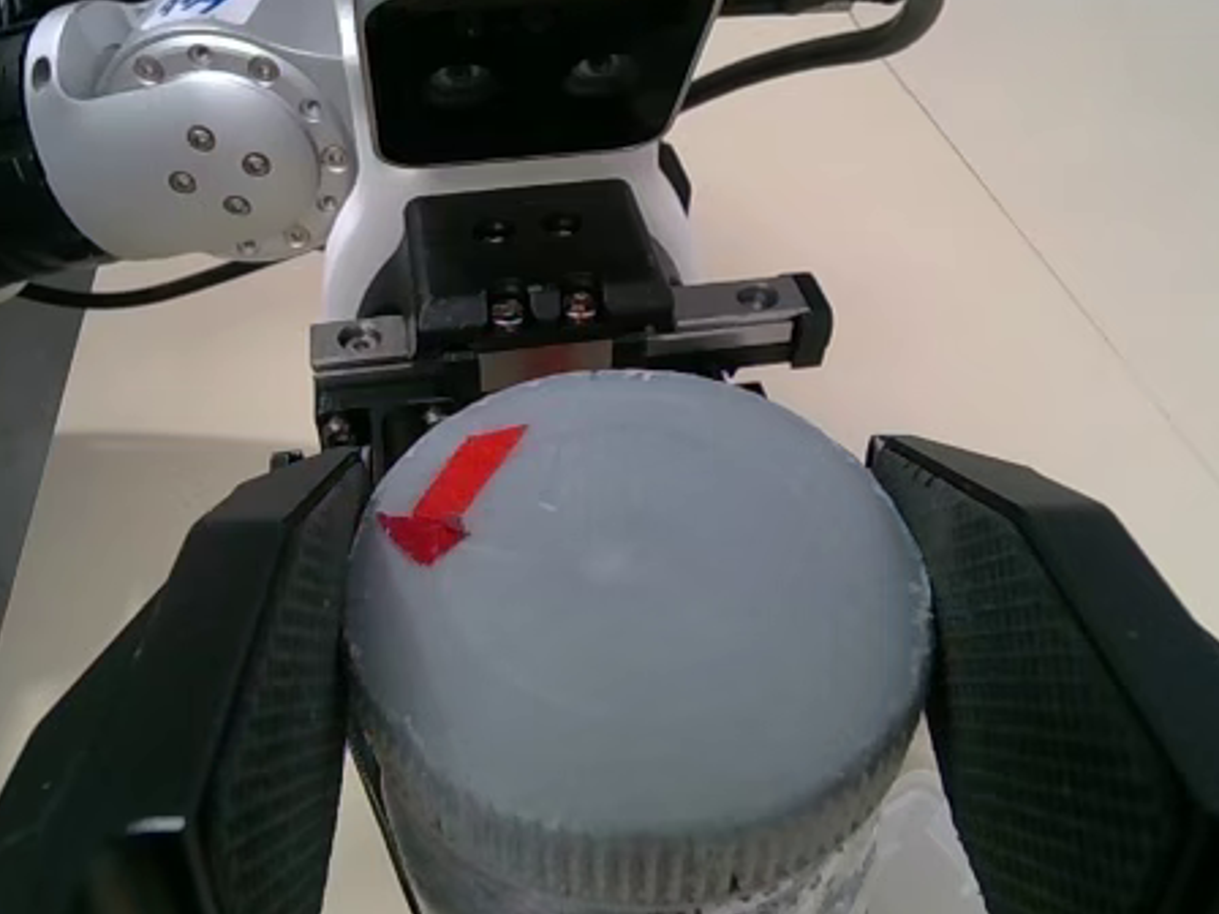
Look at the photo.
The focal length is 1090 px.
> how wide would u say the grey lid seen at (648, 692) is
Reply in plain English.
The real-world width of the grey lid seen at (648, 692) is close to 4.5 cm.
